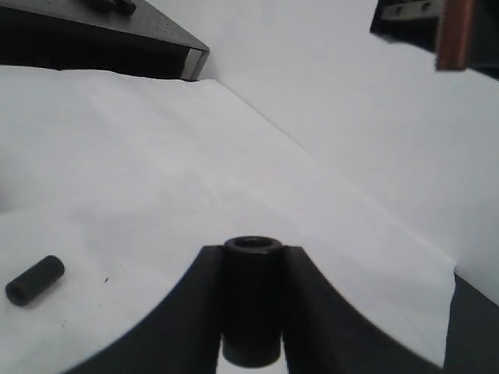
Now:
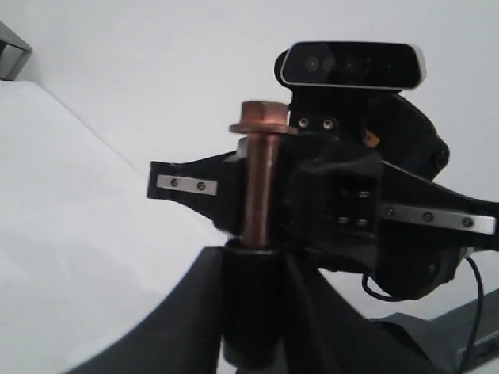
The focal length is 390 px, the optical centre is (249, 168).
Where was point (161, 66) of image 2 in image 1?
[328, 44]
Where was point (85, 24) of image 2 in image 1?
[252, 15]
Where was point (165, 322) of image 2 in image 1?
on the gripper
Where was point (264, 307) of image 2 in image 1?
moved
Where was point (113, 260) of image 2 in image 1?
[308, 245]
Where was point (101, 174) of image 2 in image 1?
[281, 160]
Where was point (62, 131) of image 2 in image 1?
[242, 122]
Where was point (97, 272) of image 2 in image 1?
hidden
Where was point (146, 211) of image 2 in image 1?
[326, 193]
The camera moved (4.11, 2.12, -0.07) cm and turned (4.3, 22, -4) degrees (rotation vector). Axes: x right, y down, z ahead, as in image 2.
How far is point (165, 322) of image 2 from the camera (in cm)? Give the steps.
Same point in image 1: it moves with the camera, so can't triangulate
Depth by eye: about 7.5 cm
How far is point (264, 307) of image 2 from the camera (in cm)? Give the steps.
Same point in image 1: it moved, so can't triangulate
Depth by eye: about 10.5 cm
